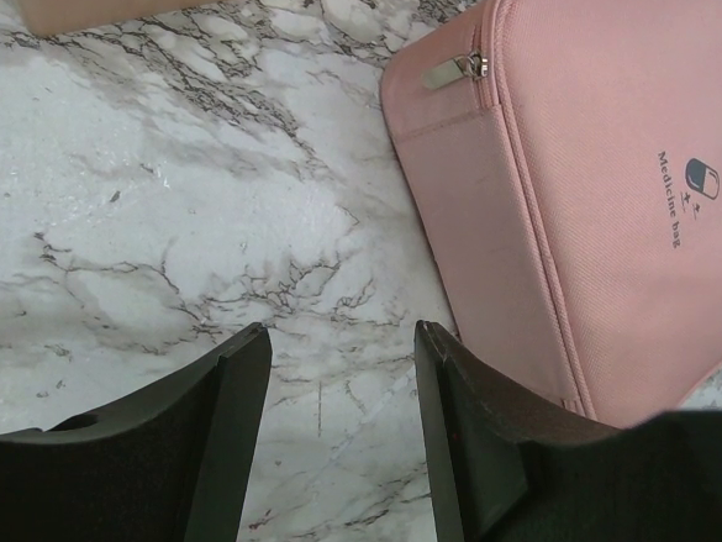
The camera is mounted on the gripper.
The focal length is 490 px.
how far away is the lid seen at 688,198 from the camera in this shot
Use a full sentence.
The z-distance from the camera to the lid seen at 688,198 is 10.2 inches.
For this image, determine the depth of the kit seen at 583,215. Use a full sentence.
The kit seen at 583,215 sits 9.0 inches from the camera.
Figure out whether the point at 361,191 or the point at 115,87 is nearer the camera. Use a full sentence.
Depth-wise, of the point at 115,87 and the point at 361,191, the nearer is the point at 115,87.
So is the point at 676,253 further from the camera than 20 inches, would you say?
No
